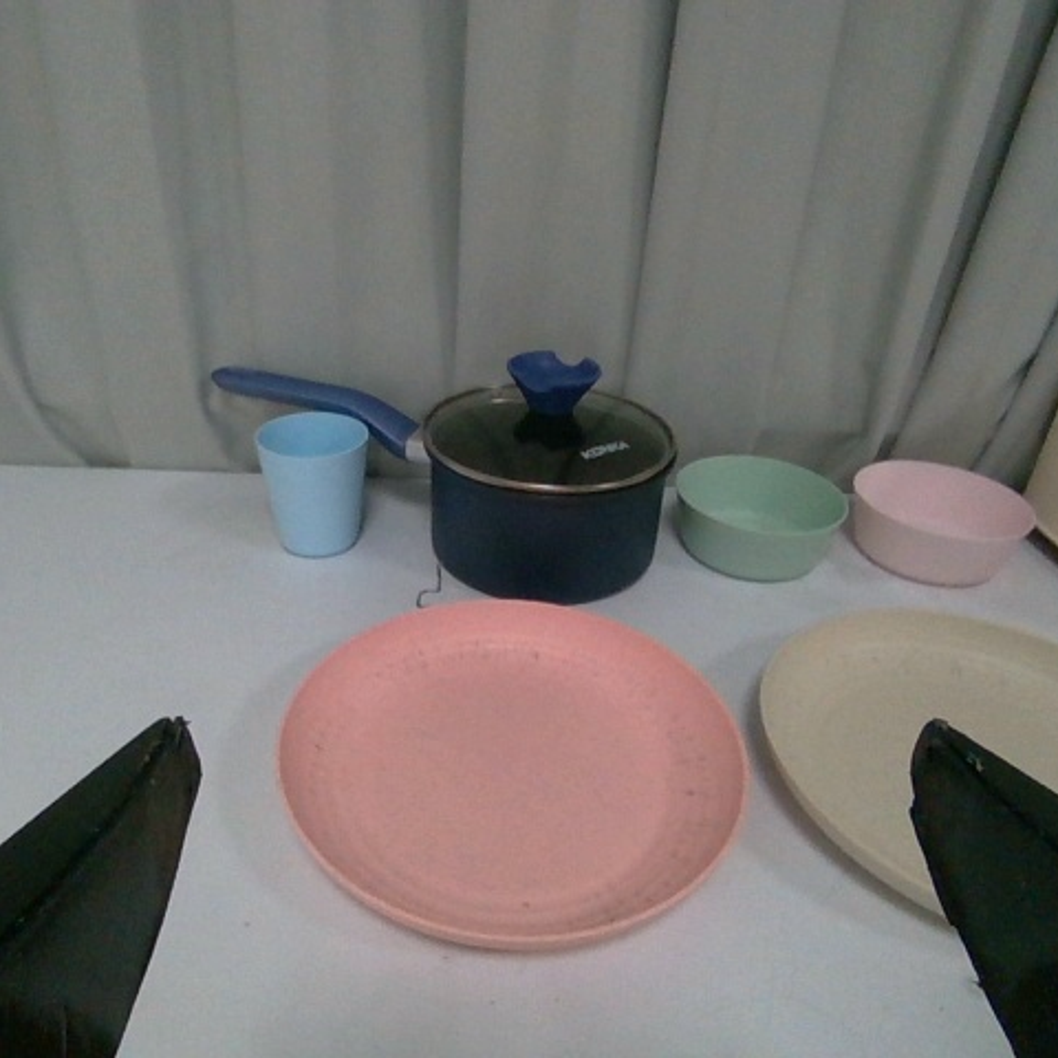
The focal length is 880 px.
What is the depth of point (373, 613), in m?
0.569
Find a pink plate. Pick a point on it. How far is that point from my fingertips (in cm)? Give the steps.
Where the fingertips would meet: at (533, 727), depth ≈ 10.2 cm
Pink plate: at (512, 763), depth ≈ 45.0 cm
Ahead = object depth − fingertip depth = 45.0 − 10.2 = 34.8 cm
Right of the fingertips ≈ 2.0 cm
Down from the fingertips ≈ 9.2 cm
Straight-line distance = √(ahead² + right² + down²) = √(34.8² + 2.0² + 9.2²) = 36.1 cm
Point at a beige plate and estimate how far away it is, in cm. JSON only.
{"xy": [876, 702], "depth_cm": 49.3}
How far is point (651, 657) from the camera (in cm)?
49.8
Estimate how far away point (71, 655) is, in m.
0.529
